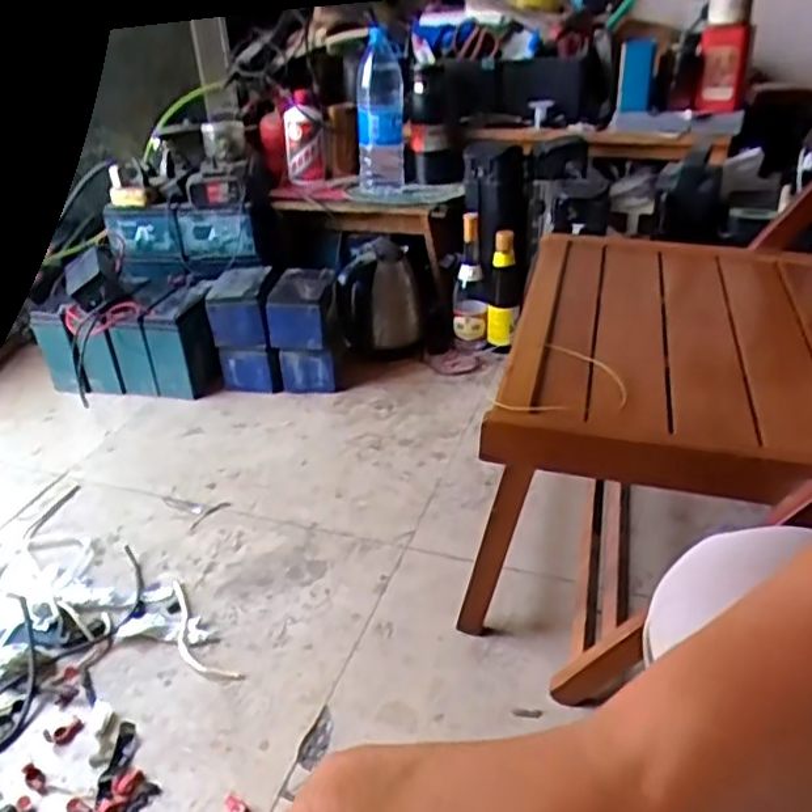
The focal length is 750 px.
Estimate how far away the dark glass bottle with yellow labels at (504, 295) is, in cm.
146.2
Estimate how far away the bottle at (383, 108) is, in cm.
145.4
